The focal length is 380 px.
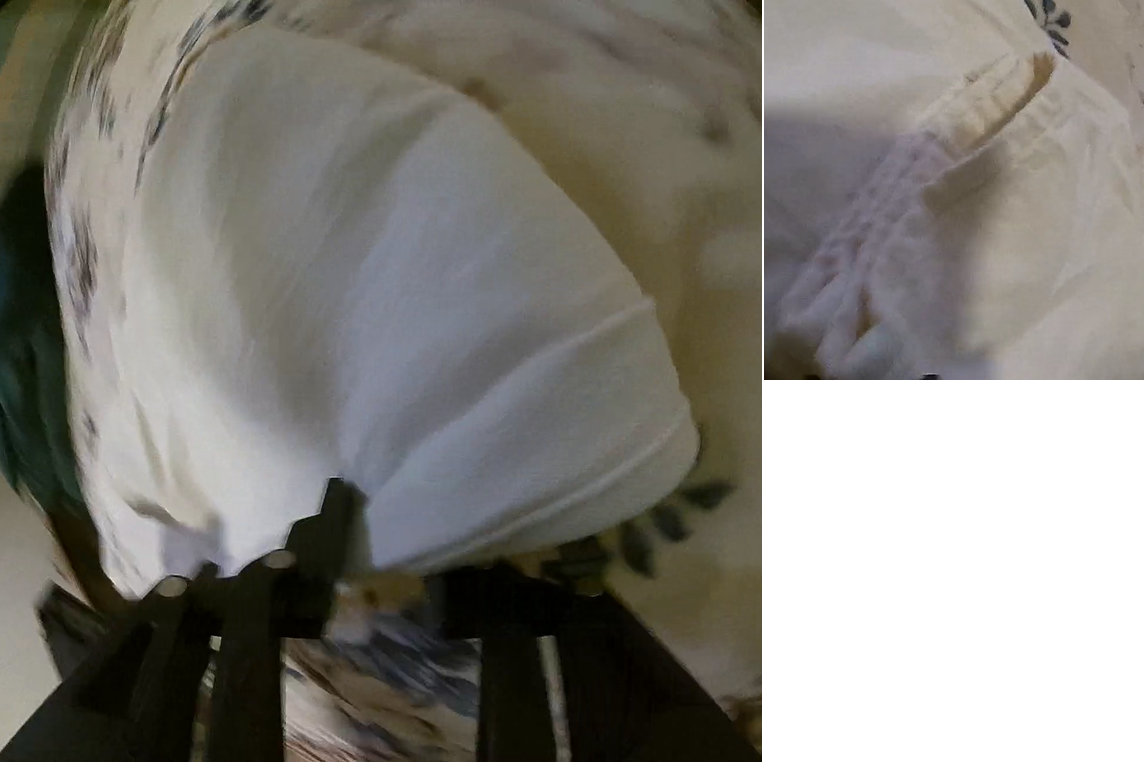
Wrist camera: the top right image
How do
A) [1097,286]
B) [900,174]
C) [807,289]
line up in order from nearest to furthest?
[807,289] → [900,174] → [1097,286]

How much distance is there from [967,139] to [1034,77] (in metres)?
0.072

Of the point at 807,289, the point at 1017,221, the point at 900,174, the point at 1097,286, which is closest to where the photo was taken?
the point at 807,289

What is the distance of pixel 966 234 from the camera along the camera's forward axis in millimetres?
161

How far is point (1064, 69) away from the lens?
0.231 meters

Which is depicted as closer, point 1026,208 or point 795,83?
point 795,83

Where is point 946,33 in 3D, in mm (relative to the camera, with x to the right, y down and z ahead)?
(0, -78, 179)

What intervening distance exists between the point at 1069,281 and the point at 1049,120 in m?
0.089

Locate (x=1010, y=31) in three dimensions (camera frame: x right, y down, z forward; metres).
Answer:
(0.037, -0.094, 0.209)

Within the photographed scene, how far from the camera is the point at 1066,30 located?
10.08 inches

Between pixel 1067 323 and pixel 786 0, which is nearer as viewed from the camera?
pixel 786 0

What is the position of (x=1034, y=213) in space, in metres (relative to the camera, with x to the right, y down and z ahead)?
(0.040, 0.010, 0.186)

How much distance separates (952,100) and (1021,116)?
0.127ft

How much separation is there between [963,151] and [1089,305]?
125 millimetres

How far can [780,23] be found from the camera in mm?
129

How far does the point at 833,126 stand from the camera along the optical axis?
0.136m

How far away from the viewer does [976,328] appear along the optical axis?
15.9 centimetres

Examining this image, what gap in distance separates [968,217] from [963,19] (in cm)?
10.6

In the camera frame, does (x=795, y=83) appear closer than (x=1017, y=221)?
Yes

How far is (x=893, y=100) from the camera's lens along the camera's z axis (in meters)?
0.153

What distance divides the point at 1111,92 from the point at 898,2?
0.184 m

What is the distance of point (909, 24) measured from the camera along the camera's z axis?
16.6 centimetres

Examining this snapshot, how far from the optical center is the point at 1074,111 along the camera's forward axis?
22.4 centimetres
